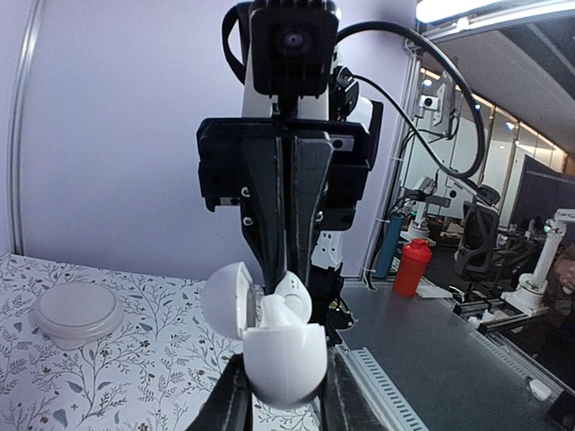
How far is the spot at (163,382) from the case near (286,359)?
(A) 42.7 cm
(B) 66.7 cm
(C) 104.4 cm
(A)
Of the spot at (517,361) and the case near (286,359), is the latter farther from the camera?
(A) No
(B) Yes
(A)
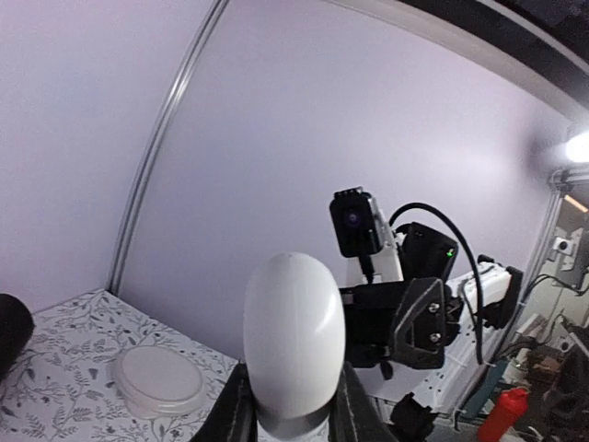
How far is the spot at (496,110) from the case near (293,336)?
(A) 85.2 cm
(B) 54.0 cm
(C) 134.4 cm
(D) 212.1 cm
(A)
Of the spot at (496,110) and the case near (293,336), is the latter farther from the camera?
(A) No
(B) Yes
(A)
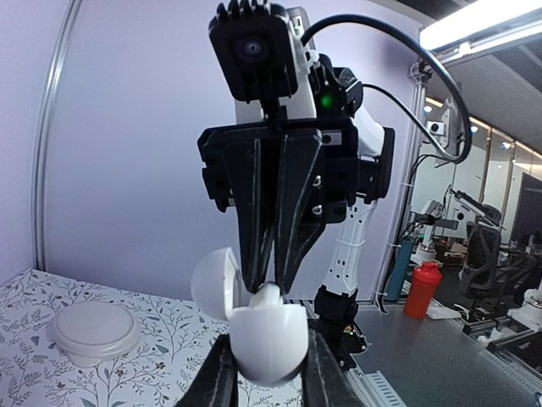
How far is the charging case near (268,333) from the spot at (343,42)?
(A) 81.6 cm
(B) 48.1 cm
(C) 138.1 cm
(A)
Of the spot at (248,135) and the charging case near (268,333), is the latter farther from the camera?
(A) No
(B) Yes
(A)
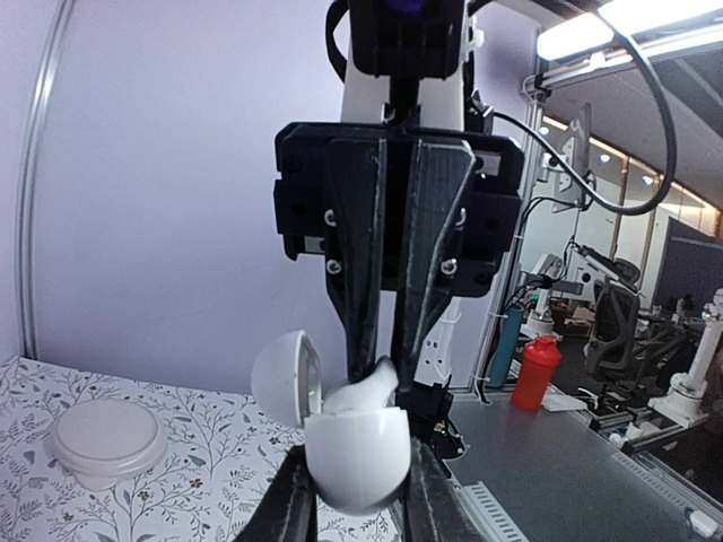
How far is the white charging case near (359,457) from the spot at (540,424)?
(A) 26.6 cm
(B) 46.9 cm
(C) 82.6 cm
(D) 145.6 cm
(C)
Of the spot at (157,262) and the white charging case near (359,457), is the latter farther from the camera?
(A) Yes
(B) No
(B)
